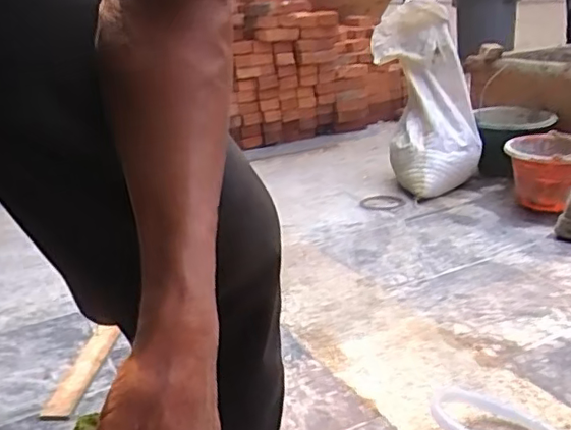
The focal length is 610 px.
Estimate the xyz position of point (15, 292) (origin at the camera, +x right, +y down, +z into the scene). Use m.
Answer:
(-0.569, 0.165, 1.298)

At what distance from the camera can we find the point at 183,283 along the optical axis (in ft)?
1.026

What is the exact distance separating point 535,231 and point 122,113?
1.313 m

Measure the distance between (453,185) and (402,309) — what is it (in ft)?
2.294

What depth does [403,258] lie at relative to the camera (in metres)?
1.344

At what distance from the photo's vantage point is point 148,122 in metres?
0.351

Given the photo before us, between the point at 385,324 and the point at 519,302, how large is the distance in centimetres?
25.6

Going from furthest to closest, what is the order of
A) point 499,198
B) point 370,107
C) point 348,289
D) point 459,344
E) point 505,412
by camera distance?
point 370,107 → point 499,198 → point 348,289 → point 459,344 → point 505,412

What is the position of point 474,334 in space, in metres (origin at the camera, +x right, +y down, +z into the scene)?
(0.331, 0.209, 1.043)

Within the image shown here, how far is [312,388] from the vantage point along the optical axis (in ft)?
3.023

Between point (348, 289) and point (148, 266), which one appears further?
point (348, 289)

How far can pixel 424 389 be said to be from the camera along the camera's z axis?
2.955ft

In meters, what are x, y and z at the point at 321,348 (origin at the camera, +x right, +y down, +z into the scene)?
(0.062, 0.231, 1.037)

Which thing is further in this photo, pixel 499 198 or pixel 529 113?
pixel 529 113

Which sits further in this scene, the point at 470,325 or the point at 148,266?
the point at 470,325

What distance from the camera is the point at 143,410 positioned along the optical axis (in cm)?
28.8

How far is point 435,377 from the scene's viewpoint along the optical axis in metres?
0.926

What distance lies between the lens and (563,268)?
129.8 cm

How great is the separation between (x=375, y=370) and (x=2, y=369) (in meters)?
0.638

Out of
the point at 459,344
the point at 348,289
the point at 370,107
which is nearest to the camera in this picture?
the point at 459,344

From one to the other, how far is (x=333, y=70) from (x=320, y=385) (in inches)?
71.23

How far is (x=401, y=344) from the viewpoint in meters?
1.056

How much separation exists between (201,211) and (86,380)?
0.773 m
